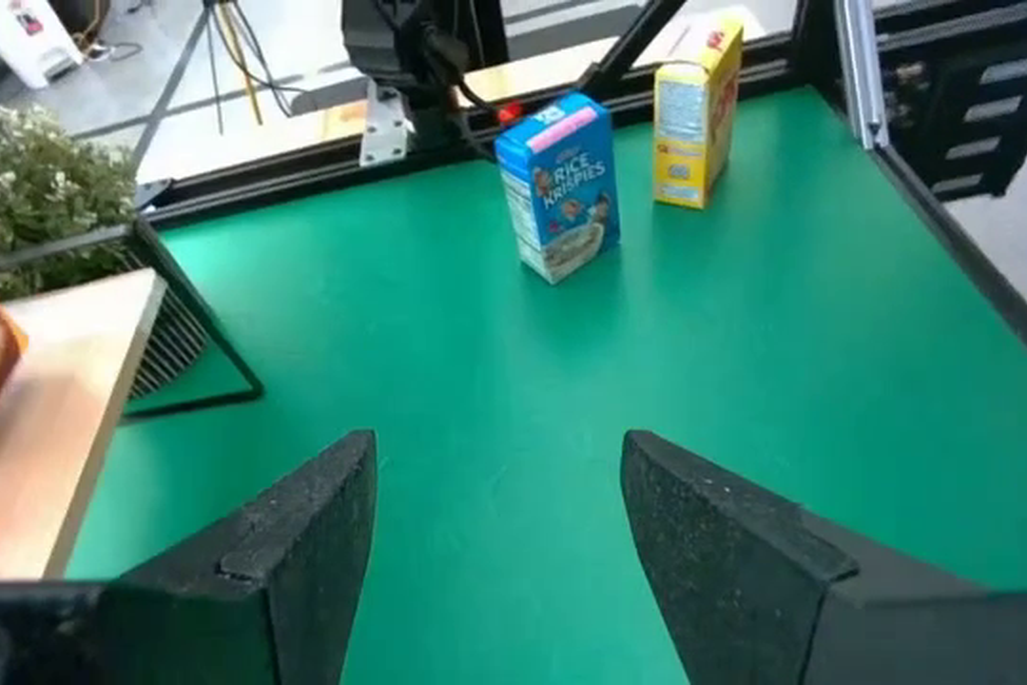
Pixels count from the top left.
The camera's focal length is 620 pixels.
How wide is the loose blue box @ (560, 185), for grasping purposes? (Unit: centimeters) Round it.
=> 8 cm
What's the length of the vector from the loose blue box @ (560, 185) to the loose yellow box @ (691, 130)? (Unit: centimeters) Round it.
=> 11 cm
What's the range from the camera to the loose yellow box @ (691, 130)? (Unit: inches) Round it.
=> 18 in
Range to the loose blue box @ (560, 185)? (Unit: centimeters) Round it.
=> 44 cm
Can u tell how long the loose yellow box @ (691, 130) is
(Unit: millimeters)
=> 124 mm
